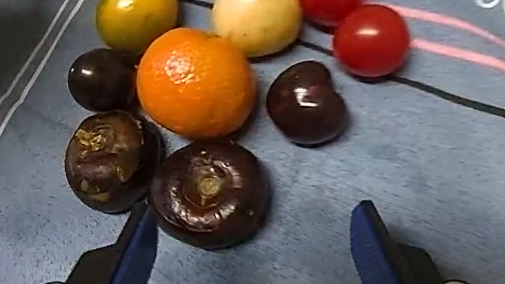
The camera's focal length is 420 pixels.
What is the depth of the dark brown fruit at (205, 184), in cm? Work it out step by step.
Real size: about 4.0 cm
Edge pixels: (188, 144), (232, 246)
Size in pixels = sqrt((232 - 188)^2 + (246 - 144)^2) = 111 px
Depth = focal length * real size / size in pixels = 420 * 4.0 / 111 = 15.1 cm
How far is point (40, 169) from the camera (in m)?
0.183
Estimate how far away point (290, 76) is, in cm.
15.9
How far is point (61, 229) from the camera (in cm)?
16.4
